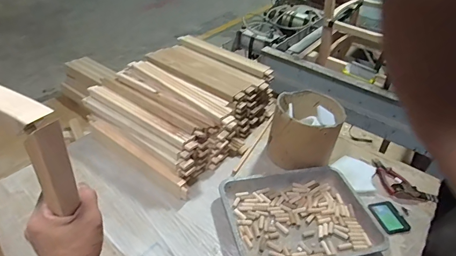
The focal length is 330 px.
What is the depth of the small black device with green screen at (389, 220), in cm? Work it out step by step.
Edges: (368, 205), (410, 229)
Actual size ≈ 14.0 cm
Size in pixels = √((410 − 368)² + (229 − 205)²) = 48 px
Depth = focal length × actual size ÷ size in pixels = 330 × 14.0 ÷ 48 = 96.2 cm
